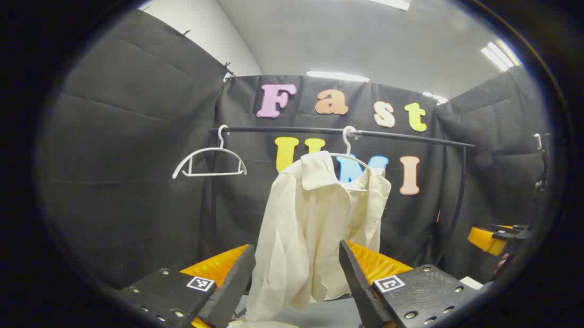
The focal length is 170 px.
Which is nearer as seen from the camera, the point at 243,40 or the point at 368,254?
the point at 368,254

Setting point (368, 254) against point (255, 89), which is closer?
point (368, 254)

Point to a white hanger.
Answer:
[348, 153]

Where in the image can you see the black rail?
(408, 136)

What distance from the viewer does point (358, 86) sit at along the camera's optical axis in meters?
1.231

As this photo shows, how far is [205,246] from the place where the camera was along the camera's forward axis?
3.335 feet

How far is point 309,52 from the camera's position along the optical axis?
2.144 metres

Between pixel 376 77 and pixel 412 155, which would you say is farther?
pixel 376 77

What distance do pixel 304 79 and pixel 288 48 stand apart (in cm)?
156.0

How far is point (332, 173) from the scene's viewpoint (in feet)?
1.246

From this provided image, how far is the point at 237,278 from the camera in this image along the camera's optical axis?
0.090 m

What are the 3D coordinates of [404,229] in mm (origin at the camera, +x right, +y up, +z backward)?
(842, -562, -984)

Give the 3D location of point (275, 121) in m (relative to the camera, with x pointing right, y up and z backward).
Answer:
(-0.127, 0.359, -1.223)

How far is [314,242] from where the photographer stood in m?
0.382

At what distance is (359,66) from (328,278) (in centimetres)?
299.6

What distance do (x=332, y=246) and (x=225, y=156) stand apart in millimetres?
1003

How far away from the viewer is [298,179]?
386 mm

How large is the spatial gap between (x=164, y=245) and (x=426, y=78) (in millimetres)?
3829

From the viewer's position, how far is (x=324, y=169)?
38.4cm
